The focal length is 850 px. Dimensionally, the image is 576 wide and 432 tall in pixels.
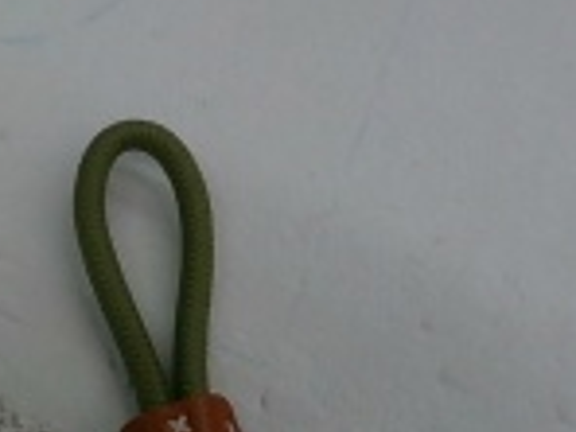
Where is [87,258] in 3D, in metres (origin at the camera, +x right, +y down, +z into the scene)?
(-0.044, 0.009, 0.181)

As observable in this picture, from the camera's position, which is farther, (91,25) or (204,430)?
(91,25)

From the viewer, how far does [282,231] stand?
0.20m

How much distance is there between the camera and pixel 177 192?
19.3 centimetres

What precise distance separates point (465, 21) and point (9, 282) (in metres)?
0.14

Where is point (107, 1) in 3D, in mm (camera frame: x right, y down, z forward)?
(-50, -59, 225)

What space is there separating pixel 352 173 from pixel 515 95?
0.05 metres

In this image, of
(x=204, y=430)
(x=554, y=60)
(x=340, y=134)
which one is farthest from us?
(x=554, y=60)

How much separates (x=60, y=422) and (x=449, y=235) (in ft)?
0.33

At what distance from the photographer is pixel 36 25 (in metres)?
0.22

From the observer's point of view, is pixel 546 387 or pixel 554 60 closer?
pixel 546 387

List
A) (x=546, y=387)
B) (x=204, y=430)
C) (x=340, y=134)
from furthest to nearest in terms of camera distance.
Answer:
1. (x=340, y=134)
2. (x=546, y=387)
3. (x=204, y=430)

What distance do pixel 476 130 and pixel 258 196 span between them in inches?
2.37

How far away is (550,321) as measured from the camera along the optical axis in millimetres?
204

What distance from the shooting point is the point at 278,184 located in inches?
8.18

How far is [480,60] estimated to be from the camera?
0.24m

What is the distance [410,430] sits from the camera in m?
0.19

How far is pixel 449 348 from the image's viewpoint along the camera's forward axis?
19.7 cm

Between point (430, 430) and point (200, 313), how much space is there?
0.174 ft

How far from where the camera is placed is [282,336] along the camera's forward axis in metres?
0.19

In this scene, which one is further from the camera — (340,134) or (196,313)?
(340,134)

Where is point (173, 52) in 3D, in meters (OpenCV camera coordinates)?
(-0.031, -0.043, 0.221)

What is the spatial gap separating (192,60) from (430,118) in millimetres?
63
